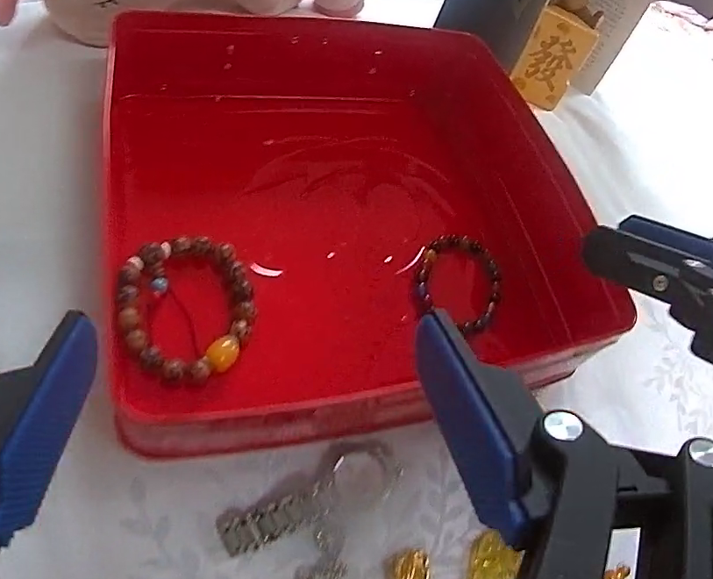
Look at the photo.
Q: Guess how far the surface at (x=628, y=151) is from the lens. (in cm)
A: 46.4
Q: Guess how far the surface at (x=567, y=393) is from the lens. (in cm)
A: 30.5
Q: Guess how far the surface at (x=286, y=153) is from the lens. (in cm)
A: 32.6
Q: Guess how far the surface at (x=569, y=433) is from the lens. (in cm)
A: 8.4
